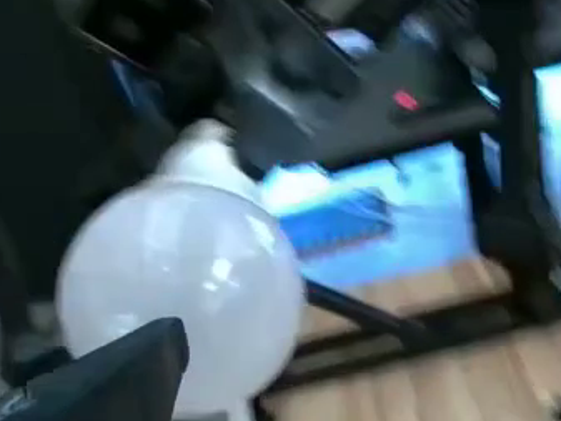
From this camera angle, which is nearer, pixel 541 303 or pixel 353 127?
pixel 541 303

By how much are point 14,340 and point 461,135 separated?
2.206ft

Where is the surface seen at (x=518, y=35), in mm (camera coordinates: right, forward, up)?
(226, 503, 166)

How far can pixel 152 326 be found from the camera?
101 mm

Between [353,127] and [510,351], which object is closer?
[510,351]

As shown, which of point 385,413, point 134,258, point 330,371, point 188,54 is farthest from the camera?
point 330,371

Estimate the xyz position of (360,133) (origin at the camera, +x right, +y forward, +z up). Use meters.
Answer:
(0.133, 0.892, 0.125)

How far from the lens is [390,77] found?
1027mm

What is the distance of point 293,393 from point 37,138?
255.9cm

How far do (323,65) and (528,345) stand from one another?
52.7cm

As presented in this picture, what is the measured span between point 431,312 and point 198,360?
2.032 feet

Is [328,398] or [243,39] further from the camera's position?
[328,398]

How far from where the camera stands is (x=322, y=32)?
8.08 inches

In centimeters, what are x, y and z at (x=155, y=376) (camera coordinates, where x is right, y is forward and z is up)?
(-2.2, 9.4, -2.9)

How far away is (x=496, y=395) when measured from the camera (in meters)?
0.559

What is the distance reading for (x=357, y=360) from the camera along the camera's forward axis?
667 mm

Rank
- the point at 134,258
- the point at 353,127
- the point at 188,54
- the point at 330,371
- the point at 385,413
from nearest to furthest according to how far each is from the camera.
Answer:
the point at 134,258 → the point at 188,54 → the point at 385,413 → the point at 330,371 → the point at 353,127

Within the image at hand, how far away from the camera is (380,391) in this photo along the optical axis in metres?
0.624

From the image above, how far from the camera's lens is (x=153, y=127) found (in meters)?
0.222

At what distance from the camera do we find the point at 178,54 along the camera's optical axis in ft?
0.778

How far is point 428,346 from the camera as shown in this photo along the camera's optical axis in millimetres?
647

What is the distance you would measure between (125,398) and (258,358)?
0.037m
